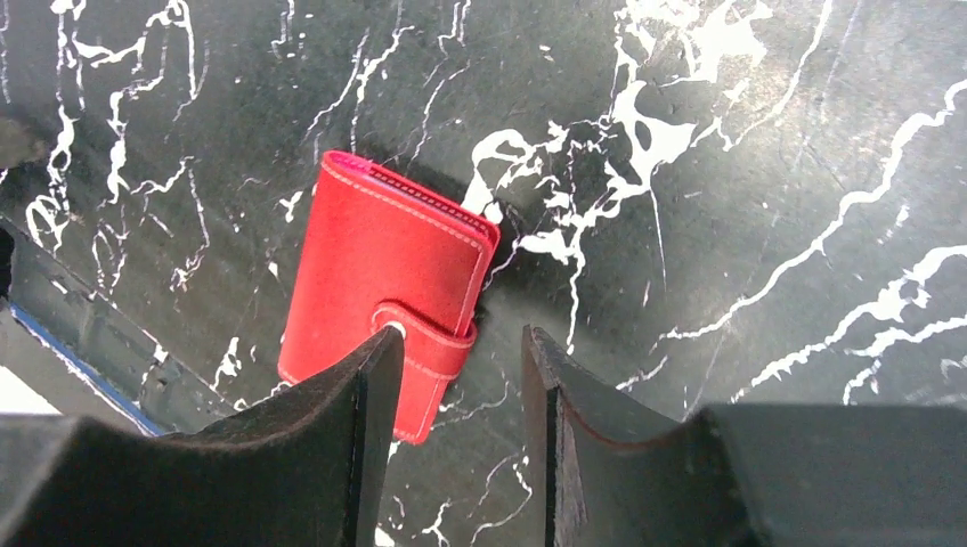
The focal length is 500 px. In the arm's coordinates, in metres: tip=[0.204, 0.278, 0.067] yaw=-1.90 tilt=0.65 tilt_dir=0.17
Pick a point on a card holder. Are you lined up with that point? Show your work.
Card holder: at (397, 247)
Where the gripper would land if lowered vertically: (506, 285)
Offset right in the picture ≈ -0.035 m
Offset up in the picture ≈ 0.019 m
Picture right, in the arm's axes = (cos(yaw), sin(yaw)) = (cos(-1.90), sin(-1.90)) = (-0.323, -0.946)
Picture up, in the arm's axes = (-sin(yaw), cos(yaw)) = (0.946, -0.323)
Move = offset right * picture right + offset up * picture up = -0.035 * (-0.323, -0.946) + 0.019 * (0.946, -0.323) = (0.029, 0.027) m
New position = tip + move = (0.204, 0.278) + (0.029, 0.027) = (0.233, 0.305) m
Length of the move = sqrt(0.029^2 + 0.027^2) = 0.040 m
Lined up (within 0.02 m)? 0.040 >= 0.02, so no
